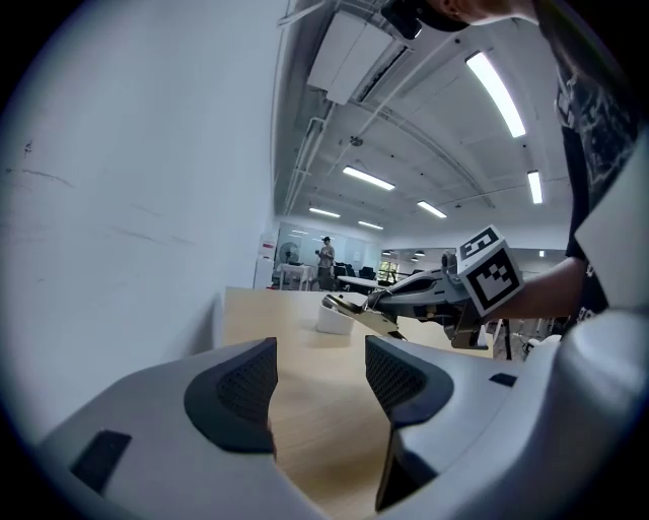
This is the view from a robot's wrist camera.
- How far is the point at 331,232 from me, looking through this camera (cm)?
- 537.8 centimeters
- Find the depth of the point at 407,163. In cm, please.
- 314.4 centimeters
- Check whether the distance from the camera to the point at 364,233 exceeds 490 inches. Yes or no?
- no
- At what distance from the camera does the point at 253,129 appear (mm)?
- 736 millimeters
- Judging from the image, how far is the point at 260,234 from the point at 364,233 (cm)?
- 399.8 centimeters
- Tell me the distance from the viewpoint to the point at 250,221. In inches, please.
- 58.8 inches
